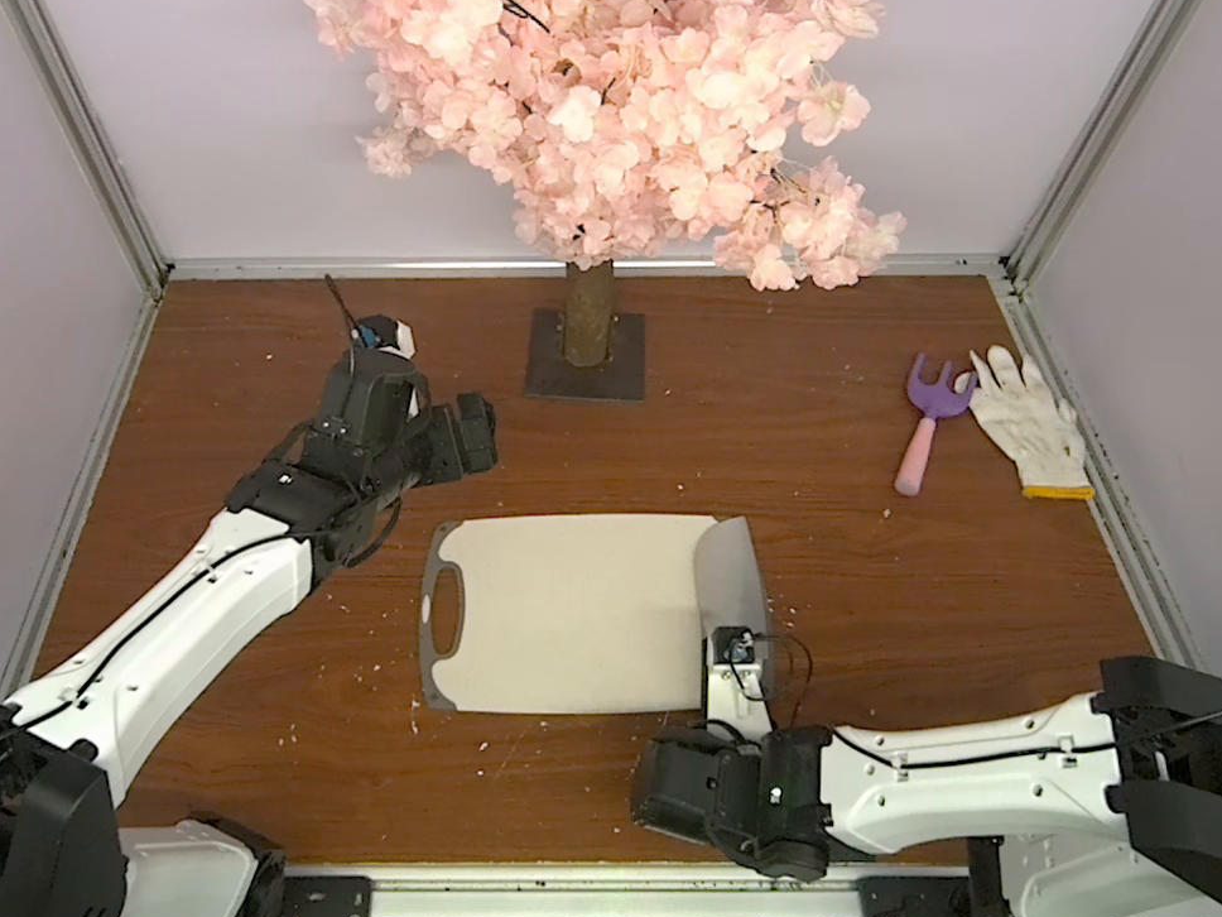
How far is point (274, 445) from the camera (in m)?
0.64
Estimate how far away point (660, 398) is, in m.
1.11
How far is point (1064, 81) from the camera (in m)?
1.04
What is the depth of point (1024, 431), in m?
1.06
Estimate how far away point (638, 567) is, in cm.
95.8
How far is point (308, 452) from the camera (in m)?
0.65
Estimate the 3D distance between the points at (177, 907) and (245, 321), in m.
0.75
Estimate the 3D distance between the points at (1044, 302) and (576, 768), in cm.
88.9
